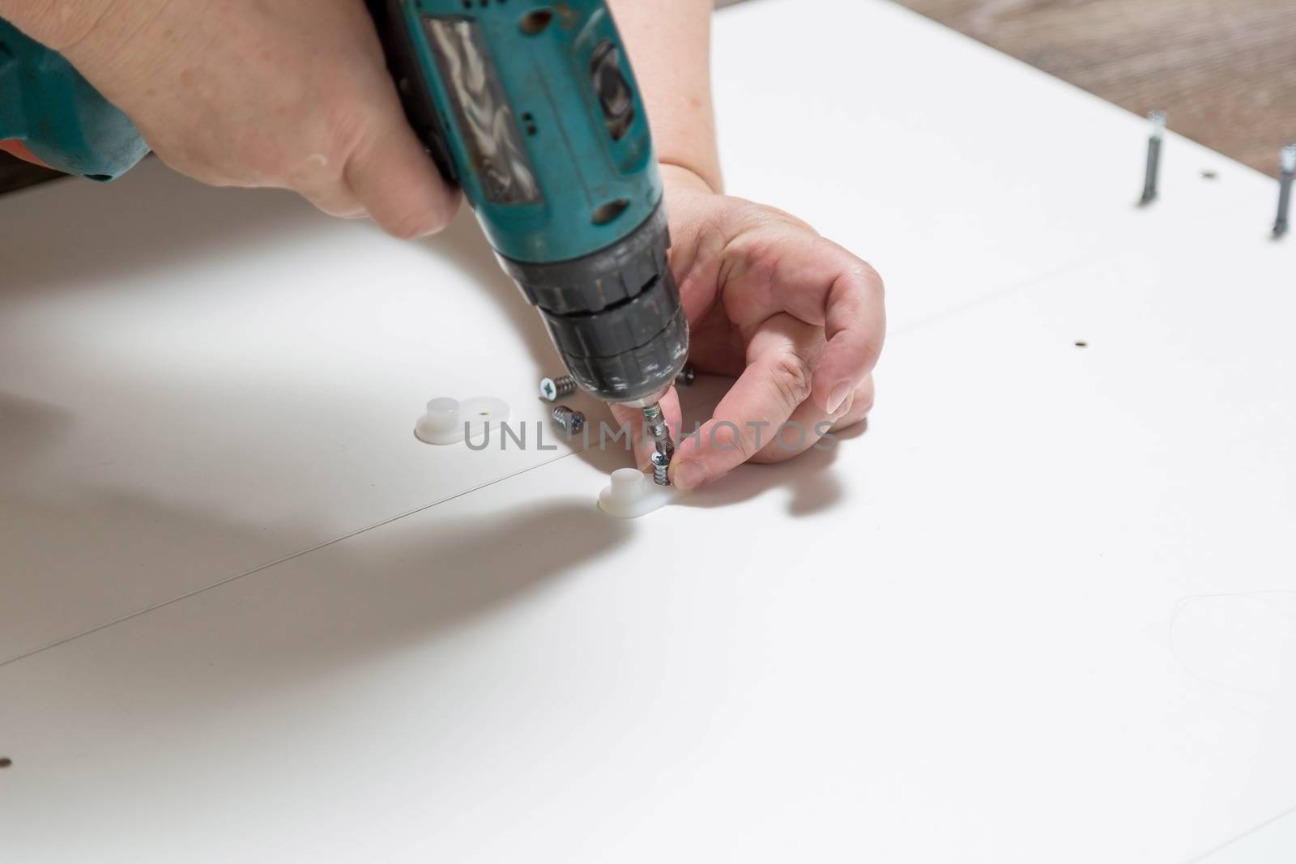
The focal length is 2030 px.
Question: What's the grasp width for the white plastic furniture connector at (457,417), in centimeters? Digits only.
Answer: 1.3

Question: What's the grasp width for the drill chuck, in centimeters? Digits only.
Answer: 4.4

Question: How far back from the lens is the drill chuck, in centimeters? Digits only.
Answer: 56.9

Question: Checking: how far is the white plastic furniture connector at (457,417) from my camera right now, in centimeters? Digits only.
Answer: 67.3

